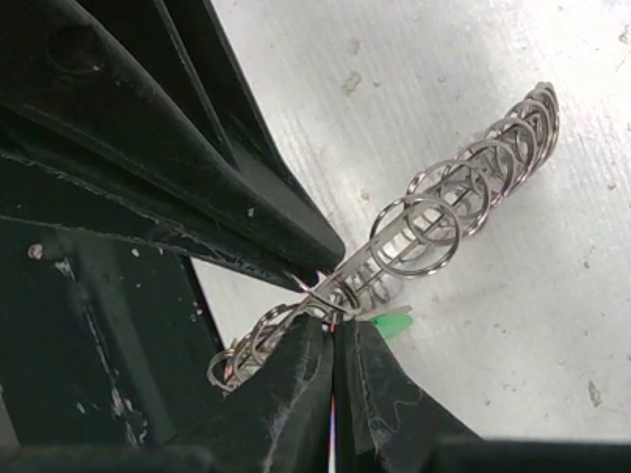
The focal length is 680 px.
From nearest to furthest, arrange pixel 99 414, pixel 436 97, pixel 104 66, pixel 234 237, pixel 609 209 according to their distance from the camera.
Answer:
pixel 104 66 → pixel 234 237 → pixel 609 209 → pixel 436 97 → pixel 99 414

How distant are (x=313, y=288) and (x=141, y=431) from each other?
23.1 cm

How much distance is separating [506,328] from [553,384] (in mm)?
32

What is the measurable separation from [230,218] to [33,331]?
274mm

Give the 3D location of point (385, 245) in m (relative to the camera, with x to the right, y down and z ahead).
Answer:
(0.018, 0.002, 0.175)

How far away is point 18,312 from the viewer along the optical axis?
14.74 inches

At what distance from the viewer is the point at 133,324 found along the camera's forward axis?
0.354 m

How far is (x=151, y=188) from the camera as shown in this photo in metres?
0.134

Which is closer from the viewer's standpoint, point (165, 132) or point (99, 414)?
point (165, 132)

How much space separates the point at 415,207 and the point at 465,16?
161mm

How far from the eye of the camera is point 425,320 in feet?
1.010

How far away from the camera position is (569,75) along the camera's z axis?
28.3cm

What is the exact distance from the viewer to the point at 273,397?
0.094 metres

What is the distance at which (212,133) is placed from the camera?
0.477ft

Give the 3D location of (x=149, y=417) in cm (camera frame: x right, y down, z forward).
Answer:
(-8.5, 9.3, 35.4)

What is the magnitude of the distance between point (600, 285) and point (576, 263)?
0.013m

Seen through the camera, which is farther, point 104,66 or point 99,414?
point 99,414

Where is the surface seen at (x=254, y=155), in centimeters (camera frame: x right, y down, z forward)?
(-1.4, -1.9, 15.8)

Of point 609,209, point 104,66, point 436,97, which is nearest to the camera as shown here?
point 104,66

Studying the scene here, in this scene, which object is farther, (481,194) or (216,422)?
(481,194)

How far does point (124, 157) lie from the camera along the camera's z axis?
0.124 metres

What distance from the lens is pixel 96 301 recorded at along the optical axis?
0.360 m

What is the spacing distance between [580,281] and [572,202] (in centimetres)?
3.4
